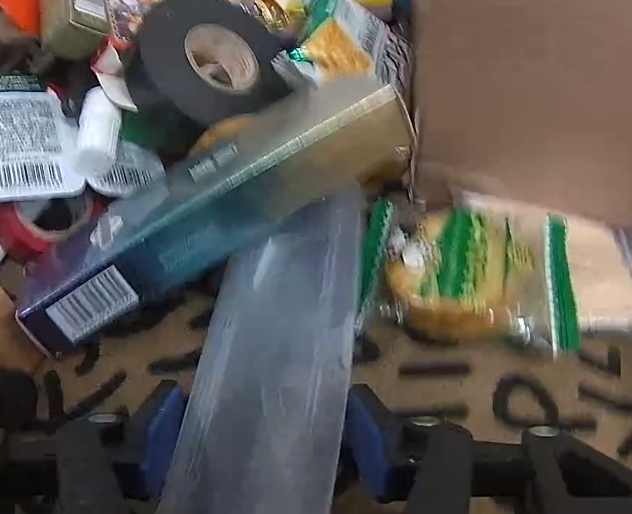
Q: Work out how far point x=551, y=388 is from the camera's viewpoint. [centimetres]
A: ~16.9 cm
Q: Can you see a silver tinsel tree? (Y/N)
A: N
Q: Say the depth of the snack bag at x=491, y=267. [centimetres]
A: ~17.9 cm
